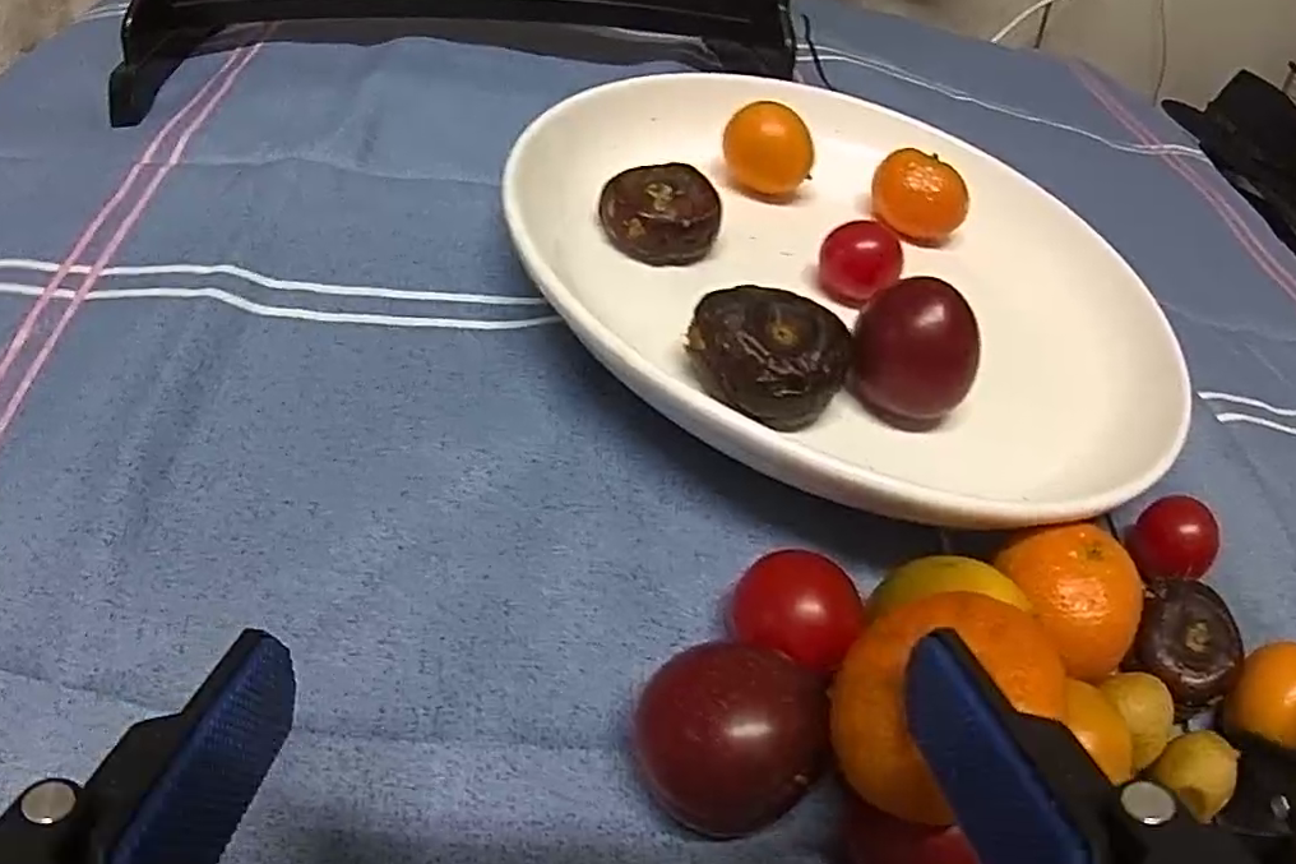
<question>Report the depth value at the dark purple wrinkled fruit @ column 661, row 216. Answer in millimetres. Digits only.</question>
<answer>255</answer>
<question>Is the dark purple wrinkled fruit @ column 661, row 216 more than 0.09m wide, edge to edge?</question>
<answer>No.</answer>
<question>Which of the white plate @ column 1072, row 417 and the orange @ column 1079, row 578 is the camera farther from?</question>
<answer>white plate</answer>
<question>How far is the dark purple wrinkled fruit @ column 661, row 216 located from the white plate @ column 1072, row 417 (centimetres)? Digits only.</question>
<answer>16.2</answer>
